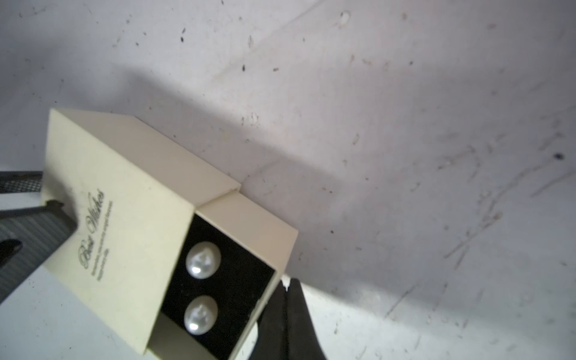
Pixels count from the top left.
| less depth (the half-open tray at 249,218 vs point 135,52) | half-open tray at 249,218 |
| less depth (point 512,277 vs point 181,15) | point 512,277 |
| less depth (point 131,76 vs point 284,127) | point 284,127 |
